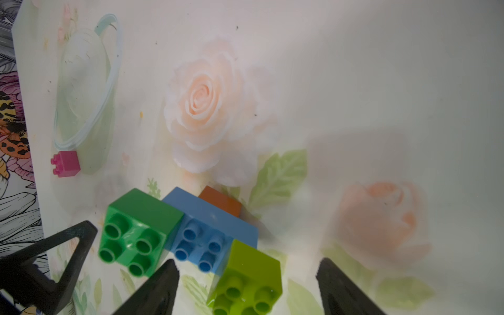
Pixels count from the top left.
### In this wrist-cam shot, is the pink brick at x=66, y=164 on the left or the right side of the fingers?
left

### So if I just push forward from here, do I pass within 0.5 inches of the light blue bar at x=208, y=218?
no

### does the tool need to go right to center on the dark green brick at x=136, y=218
no

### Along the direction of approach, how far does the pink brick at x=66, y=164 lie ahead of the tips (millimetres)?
approximately 181 millimetres

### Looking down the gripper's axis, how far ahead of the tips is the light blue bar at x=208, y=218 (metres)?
approximately 0.02 metres

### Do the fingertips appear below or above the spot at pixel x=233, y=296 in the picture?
above

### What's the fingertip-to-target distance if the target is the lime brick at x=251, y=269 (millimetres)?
approximately 8 millimetres

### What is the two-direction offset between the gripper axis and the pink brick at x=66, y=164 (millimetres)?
left by 284 millimetres; down by 34 millimetres

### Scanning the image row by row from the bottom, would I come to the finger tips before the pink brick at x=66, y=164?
yes

